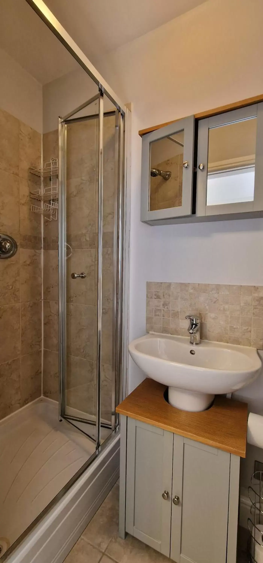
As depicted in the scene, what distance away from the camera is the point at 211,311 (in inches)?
47.1

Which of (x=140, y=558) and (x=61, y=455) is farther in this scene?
(x=61, y=455)

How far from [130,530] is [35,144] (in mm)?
2284

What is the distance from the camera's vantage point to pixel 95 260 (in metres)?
1.38

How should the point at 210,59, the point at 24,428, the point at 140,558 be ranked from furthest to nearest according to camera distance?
the point at 24,428 → the point at 210,59 → the point at 140,558

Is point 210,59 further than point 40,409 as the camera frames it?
No

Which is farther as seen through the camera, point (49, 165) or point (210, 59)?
point (49, 165)

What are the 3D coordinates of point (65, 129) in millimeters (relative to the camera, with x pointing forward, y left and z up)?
(1588, 443, 1021)

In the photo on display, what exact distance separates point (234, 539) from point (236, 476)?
0.21 metres

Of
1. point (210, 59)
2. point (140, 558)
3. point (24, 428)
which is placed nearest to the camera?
point (140, 558)

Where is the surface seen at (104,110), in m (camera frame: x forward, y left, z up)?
(1.32, 0.15, 0.95)

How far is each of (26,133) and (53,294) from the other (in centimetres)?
115

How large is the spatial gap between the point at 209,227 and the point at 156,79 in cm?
89

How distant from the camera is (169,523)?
91 centimetres

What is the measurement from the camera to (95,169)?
53.8 inches

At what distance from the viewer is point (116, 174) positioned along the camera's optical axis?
139 centimetres

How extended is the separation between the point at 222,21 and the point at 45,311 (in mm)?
1960

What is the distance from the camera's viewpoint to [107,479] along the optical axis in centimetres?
124

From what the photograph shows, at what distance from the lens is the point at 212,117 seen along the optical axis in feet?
3.42

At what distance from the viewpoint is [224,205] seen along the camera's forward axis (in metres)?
1.03

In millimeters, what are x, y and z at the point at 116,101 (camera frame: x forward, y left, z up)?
(1337, 85, 1017)

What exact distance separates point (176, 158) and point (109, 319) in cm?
94

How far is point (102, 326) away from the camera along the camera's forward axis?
1.41m
